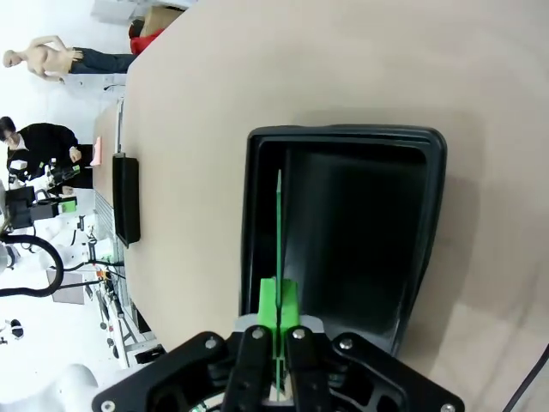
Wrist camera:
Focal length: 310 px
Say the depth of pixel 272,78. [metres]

Looking through the camera, pixel 272,78 is about 0.24 m away.

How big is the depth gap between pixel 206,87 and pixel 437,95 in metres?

Compared with pixel 437,95, pixel 206,87 is farther from the lens by 0.19 m.

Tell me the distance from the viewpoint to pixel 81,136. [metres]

By my estimate, pixel 81,136 is 2.64 m from the camera.

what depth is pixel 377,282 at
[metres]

The photo places pixel 377,282 at a depth of 0.17 m.

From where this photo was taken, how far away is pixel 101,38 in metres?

The estimated depth of pixel 101,38 from the camera is 2.49 m.

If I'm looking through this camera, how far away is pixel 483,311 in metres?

Along the camera's viewing axis, pixel 483,311 is 0.13 m out.

